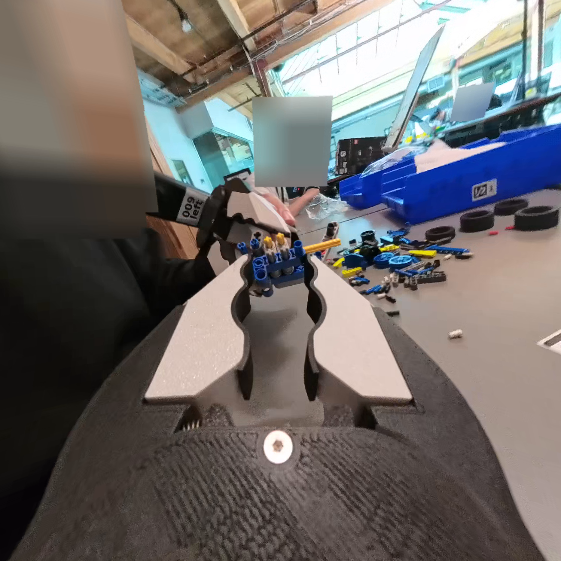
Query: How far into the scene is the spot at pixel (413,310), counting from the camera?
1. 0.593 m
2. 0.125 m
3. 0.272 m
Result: 3
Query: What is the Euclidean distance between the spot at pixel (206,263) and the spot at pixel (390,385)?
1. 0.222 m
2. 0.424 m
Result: 1
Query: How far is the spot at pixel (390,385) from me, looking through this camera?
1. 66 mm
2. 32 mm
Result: 1
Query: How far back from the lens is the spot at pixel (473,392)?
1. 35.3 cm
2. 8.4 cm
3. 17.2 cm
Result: 3
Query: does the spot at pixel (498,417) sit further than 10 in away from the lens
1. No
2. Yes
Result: 1
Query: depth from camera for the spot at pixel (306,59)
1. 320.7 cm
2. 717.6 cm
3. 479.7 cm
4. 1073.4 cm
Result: 3
